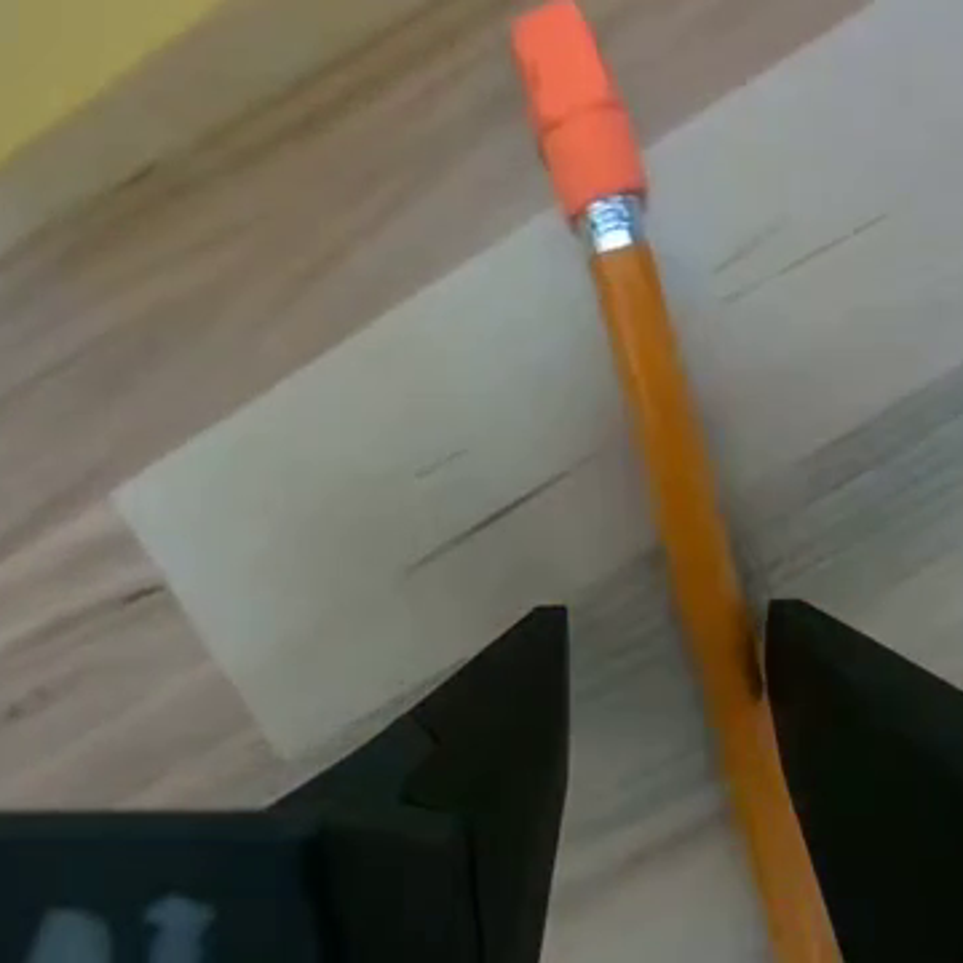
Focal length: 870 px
- Compute the x-y correction (gripper frame, no approach) needed to point the gripper at the orange pencil. Give it in mm. Reply in plain English.
- 10 millimeters left and 58 millimeters up to line up with the orange pencil.
- How far forward along the gripper's axis does the orange pencil sit relative to the gripper's fingertips in mm? Tell me briefly.
- About 13 millimeters, forward only.
